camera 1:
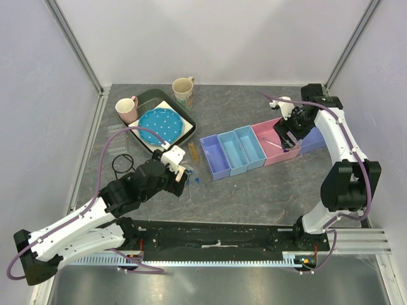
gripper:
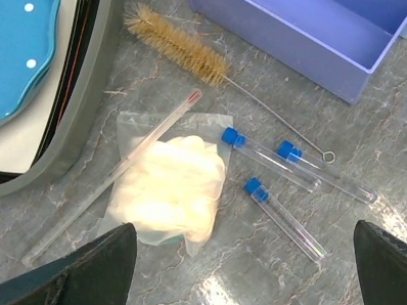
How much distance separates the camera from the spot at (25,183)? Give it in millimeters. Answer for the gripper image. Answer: Close to 290 millimeters.
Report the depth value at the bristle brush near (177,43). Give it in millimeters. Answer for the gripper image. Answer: The depth is 340 millimeters.
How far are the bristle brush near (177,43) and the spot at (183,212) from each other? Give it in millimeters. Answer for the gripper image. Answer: Estimated: 140 millimeters.
